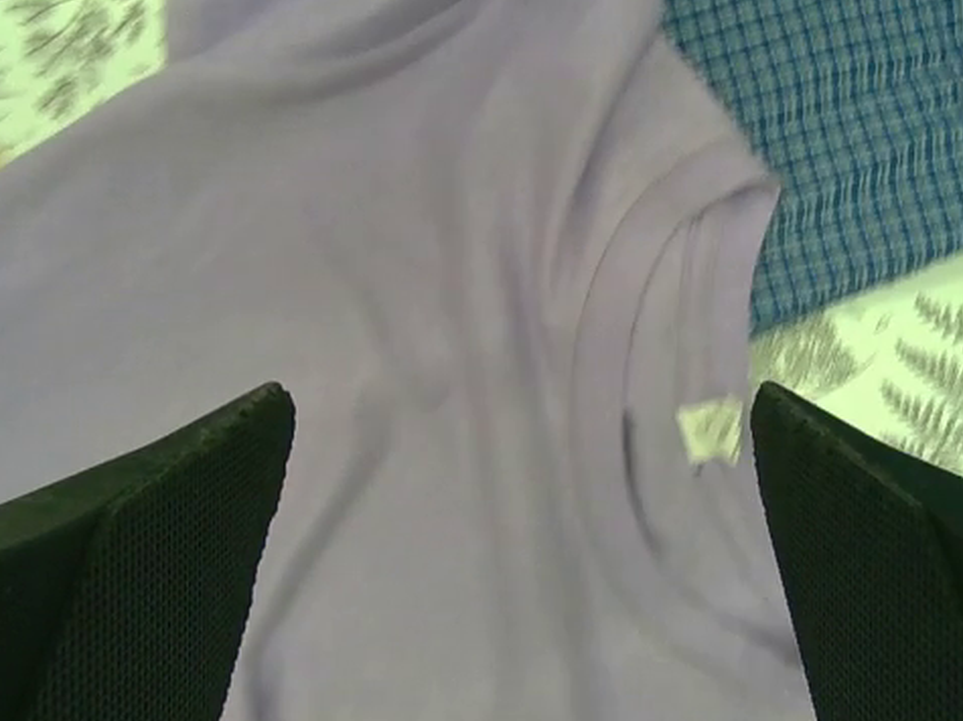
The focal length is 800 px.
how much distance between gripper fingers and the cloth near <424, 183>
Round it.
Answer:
Distance from the claw tips to the cloth near <424, 183> is estimated at 19 centimeters.
